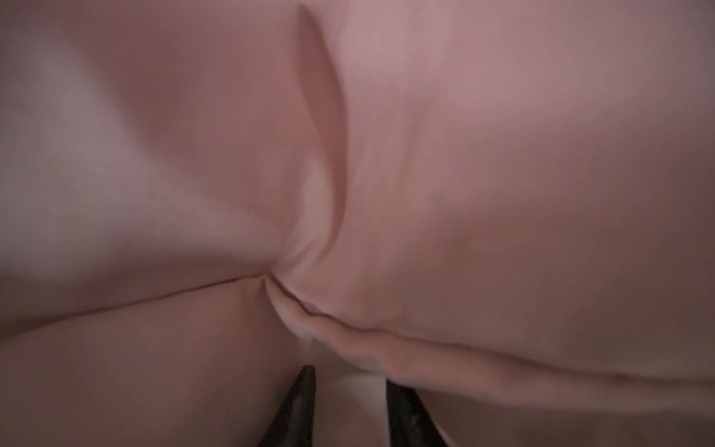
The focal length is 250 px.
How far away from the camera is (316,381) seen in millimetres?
102

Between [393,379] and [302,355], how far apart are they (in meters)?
0.040

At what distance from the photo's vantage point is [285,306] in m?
0.102

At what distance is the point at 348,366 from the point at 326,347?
1.1 centimetres

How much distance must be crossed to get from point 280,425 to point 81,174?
3.11 inches

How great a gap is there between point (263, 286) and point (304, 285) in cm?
1.9

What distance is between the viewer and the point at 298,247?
102mm

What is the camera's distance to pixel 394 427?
81 mm

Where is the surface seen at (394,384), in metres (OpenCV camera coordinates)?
(0.014, 0.046, 0.082)

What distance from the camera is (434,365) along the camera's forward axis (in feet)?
0.271

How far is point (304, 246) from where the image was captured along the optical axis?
101 mm

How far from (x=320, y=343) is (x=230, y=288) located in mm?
43

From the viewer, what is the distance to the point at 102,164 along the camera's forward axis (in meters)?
0.065

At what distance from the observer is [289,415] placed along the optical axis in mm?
68

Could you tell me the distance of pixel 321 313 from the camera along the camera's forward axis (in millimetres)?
100

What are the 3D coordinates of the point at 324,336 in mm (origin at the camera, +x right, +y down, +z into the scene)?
(-10, 36, 95)

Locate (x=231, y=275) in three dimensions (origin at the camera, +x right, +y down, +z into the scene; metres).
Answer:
(-0.049, 0.016, 0.104)
